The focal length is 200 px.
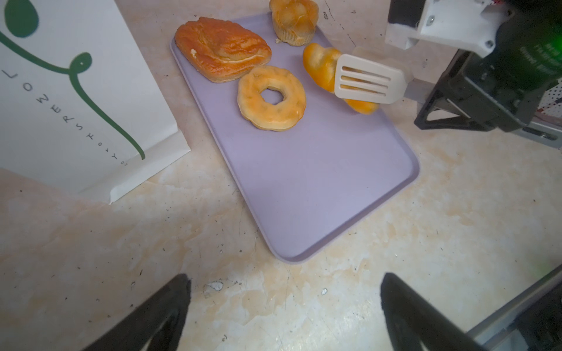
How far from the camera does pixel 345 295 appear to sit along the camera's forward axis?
0.238m

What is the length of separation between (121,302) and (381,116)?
418mm

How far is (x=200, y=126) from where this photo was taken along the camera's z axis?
281mm

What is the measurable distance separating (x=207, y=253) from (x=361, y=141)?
0.266 meters

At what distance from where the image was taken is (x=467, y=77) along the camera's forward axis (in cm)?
15.6

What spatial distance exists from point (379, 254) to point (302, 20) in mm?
364

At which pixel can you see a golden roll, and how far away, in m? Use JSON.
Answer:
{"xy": [322, 63], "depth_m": 0.273}

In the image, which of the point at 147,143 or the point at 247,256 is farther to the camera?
the point at 247,256

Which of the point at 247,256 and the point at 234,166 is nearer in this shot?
the point at 247,256

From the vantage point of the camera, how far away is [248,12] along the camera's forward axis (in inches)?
15.09

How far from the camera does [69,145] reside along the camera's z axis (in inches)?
5.85

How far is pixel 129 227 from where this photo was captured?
0.223 m

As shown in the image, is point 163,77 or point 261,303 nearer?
point 261,303

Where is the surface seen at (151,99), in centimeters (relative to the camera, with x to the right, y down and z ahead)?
(-11.5, -5.9, 17.0)

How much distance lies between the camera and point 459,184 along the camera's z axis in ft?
1.073

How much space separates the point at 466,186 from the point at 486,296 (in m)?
0.151

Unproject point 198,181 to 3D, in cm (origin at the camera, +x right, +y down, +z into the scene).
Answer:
(-11.2, 1.0, 25.4)

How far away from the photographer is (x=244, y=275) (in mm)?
226
